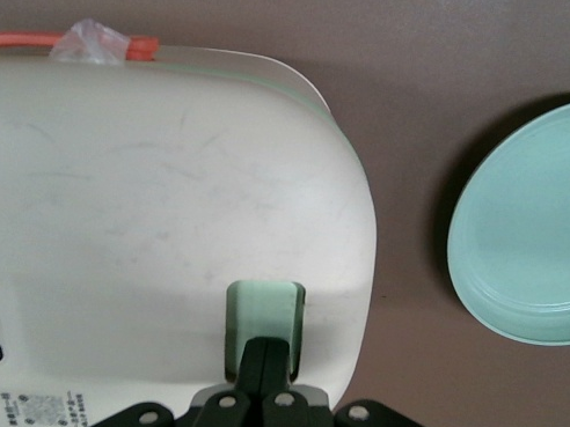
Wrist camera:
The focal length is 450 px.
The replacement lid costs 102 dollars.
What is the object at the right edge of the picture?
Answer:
A round light teal dish
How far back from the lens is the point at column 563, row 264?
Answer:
The scene depth at the point at column 563, row 264 is 343mm.
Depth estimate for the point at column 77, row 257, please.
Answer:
The camera is separated from the point at column 77, row 257 by 141mm.
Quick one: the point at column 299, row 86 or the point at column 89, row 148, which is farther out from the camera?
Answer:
Between the point at column 89, row 148 and the point at column 299, row 86, the one lying at greater depth is the point at column 299, row 86.
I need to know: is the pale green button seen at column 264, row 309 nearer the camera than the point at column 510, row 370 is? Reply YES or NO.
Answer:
YES
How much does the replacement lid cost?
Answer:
The replacement lid costs 102 dollars.
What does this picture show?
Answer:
A white rounded appliance or container with a pale green button or latch sits on a brown surface beside a light teal round dish, with a black gripper at the bottom edge.
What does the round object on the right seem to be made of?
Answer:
It seems to be made of plastic.
